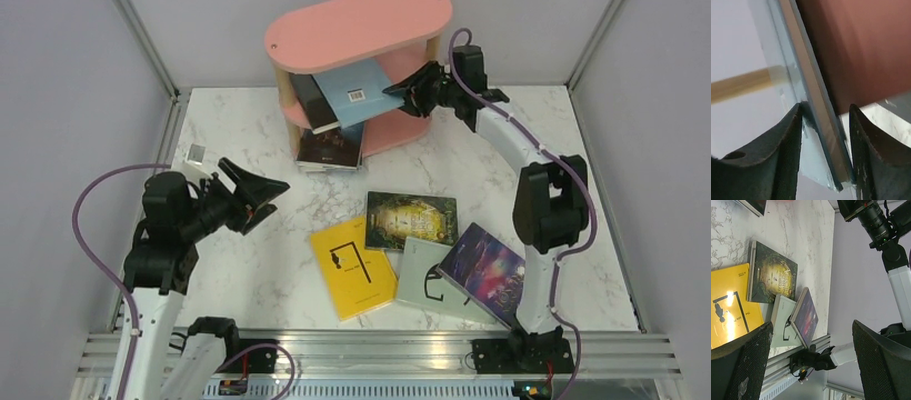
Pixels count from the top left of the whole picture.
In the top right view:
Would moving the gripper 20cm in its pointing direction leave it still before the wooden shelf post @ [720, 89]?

no

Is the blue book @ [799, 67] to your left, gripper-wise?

yes

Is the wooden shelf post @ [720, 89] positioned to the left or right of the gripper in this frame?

left

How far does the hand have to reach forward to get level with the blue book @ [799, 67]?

about 0.006m

